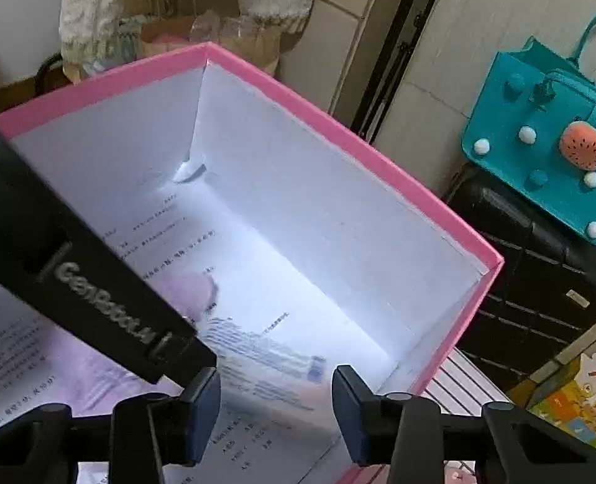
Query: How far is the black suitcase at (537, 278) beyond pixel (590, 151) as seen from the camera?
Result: 0.152 m behind.
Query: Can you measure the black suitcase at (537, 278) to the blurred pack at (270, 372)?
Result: Straight line: 0.635 m.
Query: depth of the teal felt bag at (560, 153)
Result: About 0.618 m.
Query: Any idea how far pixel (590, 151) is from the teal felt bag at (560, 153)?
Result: Close to 0.066 m.
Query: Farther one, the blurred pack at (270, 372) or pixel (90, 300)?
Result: That would be the blurred pack at (270, 372).
